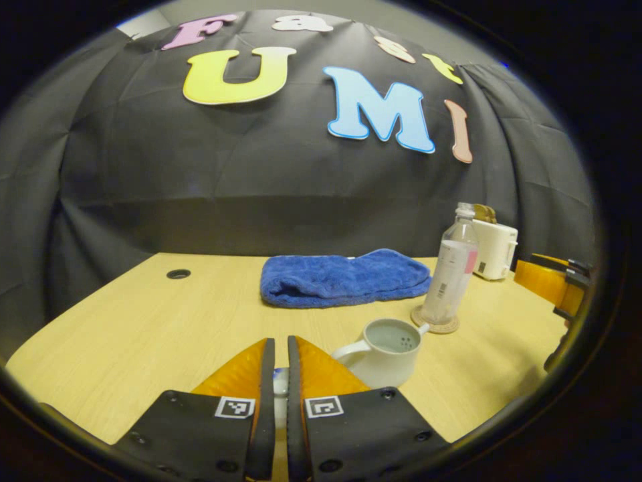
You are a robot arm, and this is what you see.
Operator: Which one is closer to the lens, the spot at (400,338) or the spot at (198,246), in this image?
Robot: the spot at (400,338)
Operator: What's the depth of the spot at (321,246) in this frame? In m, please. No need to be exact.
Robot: approximately 0.60 m
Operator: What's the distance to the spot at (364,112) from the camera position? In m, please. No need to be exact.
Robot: approximately 0.54 m
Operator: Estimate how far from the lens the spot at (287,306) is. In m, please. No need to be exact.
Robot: approximately 0.34 m
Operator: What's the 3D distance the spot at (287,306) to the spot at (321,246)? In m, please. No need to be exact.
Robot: approximately 0.29 m
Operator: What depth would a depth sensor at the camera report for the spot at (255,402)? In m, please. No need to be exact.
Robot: approximately 0.06 m
